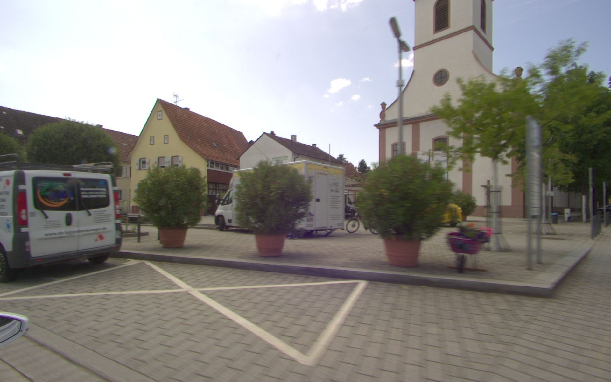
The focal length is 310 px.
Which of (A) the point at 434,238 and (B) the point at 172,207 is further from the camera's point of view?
(B) the point at 172,207

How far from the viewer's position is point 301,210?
7.37m

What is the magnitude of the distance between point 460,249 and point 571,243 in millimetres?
9456

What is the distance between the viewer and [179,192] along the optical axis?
27.1 ft

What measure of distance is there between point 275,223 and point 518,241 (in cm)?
1051

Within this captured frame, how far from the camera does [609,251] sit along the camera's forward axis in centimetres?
939

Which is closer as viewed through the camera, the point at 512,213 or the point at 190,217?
the point at 190,217

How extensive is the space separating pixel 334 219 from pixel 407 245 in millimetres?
7042

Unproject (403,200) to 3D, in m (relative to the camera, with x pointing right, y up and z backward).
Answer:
(1.72, -0.06, -5.52)

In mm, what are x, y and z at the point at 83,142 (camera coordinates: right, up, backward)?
(-8286, 1948, -11622)

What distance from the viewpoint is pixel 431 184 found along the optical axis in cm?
549

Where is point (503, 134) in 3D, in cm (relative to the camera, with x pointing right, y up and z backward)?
(569, 173, -899)

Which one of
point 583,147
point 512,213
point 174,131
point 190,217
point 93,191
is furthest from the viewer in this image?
point 174,131

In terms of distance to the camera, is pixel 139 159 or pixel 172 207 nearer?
pixel 172 207

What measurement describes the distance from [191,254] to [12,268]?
118 inches

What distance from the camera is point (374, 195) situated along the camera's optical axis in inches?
225

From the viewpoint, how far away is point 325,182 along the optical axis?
485 inches

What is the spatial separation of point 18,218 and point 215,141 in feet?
121

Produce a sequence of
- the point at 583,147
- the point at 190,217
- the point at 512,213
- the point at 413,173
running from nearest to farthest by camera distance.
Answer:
the point at 413,173, the point at 190,217, the point at 583,147, the point at 512,213

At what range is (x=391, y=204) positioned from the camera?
5.99 m

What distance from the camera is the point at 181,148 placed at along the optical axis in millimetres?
34469

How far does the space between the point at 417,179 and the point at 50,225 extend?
657 cm

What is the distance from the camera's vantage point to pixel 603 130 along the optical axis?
891 inches
